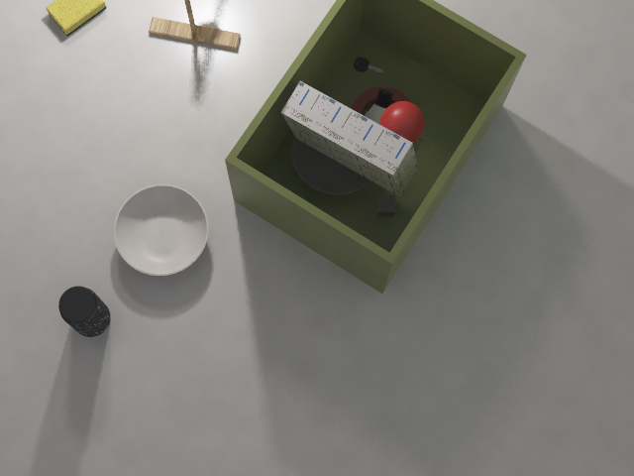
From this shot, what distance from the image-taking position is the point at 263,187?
1714mm

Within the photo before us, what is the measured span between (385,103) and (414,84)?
3.94 inches

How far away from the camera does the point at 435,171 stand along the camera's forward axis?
6.319 feet

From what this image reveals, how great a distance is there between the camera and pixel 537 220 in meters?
1.91

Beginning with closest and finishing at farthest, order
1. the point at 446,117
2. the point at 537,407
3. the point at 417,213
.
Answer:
the point at 417,213, the point at 537,407, the point at 446,117

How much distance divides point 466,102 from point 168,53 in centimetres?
53.2

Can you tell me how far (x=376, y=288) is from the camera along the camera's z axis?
1.86 meters

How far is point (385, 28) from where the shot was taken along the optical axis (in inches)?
75.96

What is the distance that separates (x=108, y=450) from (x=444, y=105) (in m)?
0.82

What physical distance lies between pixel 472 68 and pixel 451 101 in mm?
99

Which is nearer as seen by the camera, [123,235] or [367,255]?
[367,255]

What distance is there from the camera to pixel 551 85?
6.467ft

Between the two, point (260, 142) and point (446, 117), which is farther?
point (446, 117)

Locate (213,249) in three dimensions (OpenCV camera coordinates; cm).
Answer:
(-17.5, 1.9, 189.0)

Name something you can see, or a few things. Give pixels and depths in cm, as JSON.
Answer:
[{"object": "sponge", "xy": [74, 13], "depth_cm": 196.8}, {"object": "key", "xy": [365, 65], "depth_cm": 197.0}]

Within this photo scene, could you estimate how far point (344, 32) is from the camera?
188.9 cm

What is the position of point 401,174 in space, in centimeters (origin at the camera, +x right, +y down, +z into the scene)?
(13.2, -10.0, 174.6)

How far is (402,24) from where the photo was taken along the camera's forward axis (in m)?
1.88
